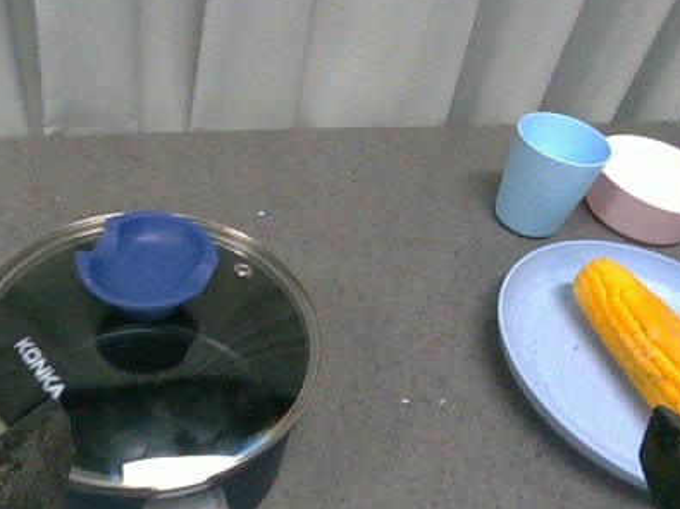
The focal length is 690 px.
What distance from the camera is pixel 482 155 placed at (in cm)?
69.0

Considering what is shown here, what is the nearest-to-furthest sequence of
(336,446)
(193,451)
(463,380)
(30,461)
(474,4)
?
(30,461) < (193,451) < (336,446) < (463,380) < (474,4)

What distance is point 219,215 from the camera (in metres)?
0.54

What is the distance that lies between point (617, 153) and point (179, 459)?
54.4cm

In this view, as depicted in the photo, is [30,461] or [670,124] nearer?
[30,461]

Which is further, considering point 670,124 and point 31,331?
point 670,124

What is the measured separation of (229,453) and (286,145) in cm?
40.0

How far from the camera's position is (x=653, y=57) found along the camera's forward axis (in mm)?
786

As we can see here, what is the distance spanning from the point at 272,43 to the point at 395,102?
0.484 feet

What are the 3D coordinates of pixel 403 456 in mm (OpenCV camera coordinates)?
(37, 119, 402)

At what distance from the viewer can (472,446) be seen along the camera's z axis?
41.7 centimetres

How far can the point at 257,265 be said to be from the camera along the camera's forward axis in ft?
1.22

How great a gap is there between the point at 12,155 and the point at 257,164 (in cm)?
20.3

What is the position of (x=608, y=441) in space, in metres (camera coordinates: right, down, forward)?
(0.166, 0.116, 0.431)

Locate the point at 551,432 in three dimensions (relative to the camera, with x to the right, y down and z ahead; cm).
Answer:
(13.3, 11.3, 43.7)

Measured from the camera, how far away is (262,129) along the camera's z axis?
2.134 feet

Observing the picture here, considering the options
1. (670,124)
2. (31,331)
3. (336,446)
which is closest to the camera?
(31,331)

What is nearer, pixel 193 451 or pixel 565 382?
pixel 193 451

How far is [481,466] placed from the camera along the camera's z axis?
40.7 cm

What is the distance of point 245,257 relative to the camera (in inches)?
14.80

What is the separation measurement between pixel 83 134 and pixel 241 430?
1.281 feet

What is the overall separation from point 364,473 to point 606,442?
0.516 ft

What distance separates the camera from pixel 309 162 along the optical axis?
62.3 centimetres
